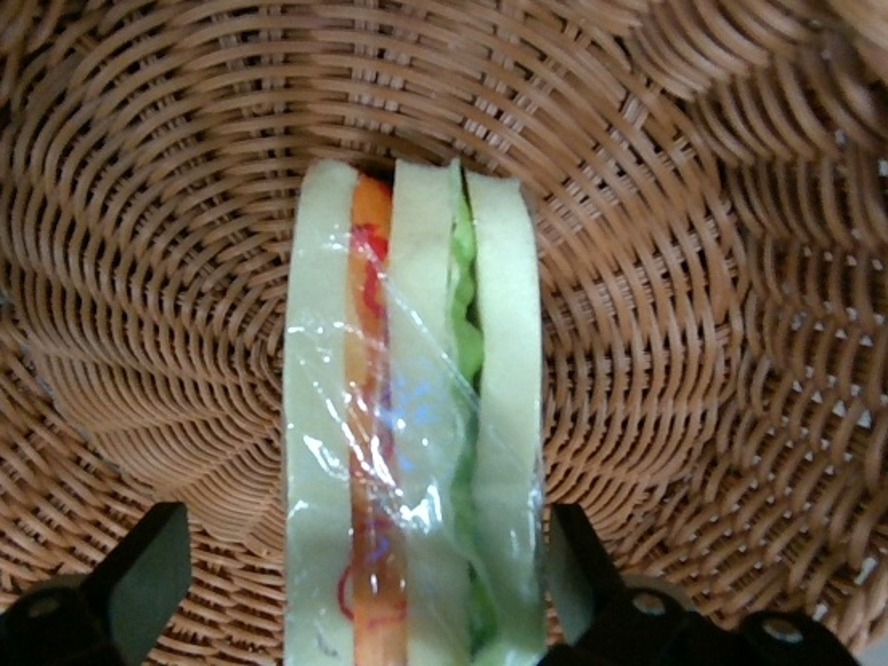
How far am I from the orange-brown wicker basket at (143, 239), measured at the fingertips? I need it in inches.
3.8
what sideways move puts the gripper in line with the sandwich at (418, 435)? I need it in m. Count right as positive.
+0.012
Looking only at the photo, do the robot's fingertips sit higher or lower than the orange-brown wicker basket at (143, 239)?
lower
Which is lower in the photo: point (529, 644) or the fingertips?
point (529, 644)
